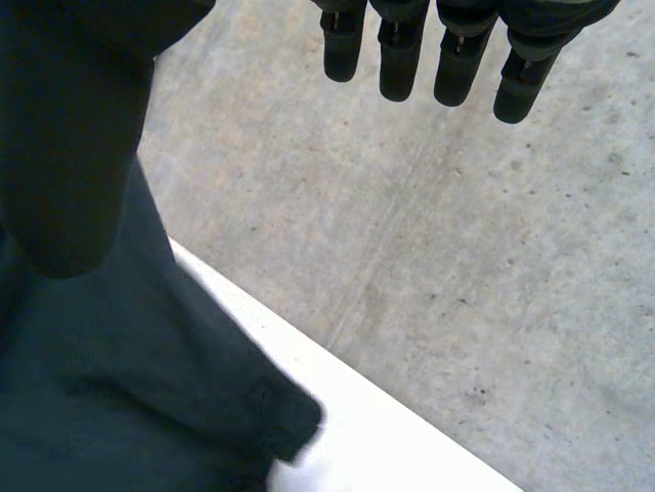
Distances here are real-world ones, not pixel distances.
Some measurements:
Compute the norm of the vector from the spot at [487, 357] to the spot at [279, 119]. Tell me briefly.
Answer:
Close to 0.475 m.
How far apart are the spot at [452, 320] and the spot at [219, 187] in real space, point to point? Tell me briefly.
Answer:
Looks like 0.448 m.
Is the spot at [279, 119] at a shallower depth than the spot at [572, 255]? Yes or no?
Answer:
no
Estimate the distance from the camera to the spot at [452, 320]. Tell me briefly.
Answer:
Roughly 0.539 m.
Compared with the spot at [487, 357], is the spot at [332, 139] closer to the camera? Yes or no?
Answer:
no
How much extra distance from the camera does the spot at [219, 187] have compared with the spot at [603, 256]? Tell me briefly.
Answer:
It's 0.249 m farther away.
